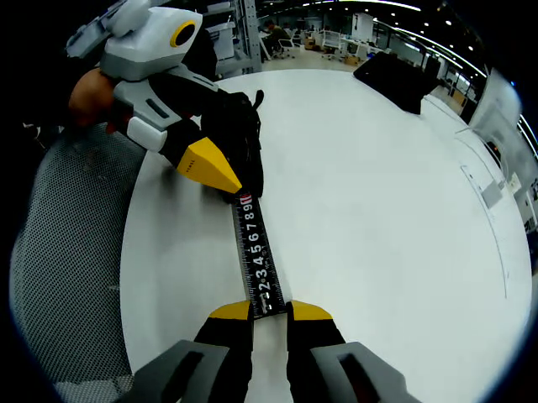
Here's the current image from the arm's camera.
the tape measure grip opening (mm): 23
